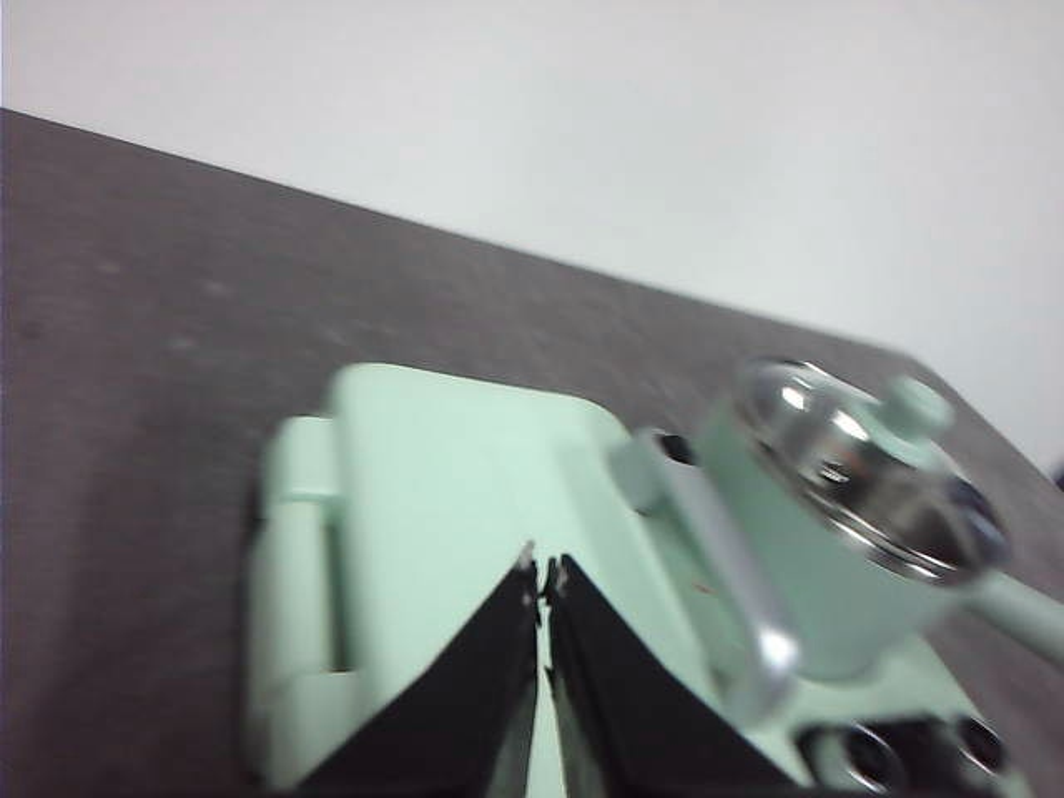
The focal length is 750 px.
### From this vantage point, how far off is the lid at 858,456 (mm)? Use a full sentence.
The estimated depth of the lid at 858,456 from the camera is 376 mm.

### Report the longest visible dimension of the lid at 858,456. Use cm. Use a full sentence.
The span of the lid at 858,456 along its longest direction is 14.9 cm.

